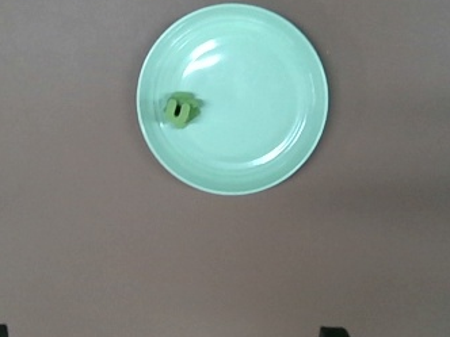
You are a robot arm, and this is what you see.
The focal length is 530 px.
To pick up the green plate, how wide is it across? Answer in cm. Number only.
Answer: 20.0
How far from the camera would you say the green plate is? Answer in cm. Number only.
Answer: 55.8
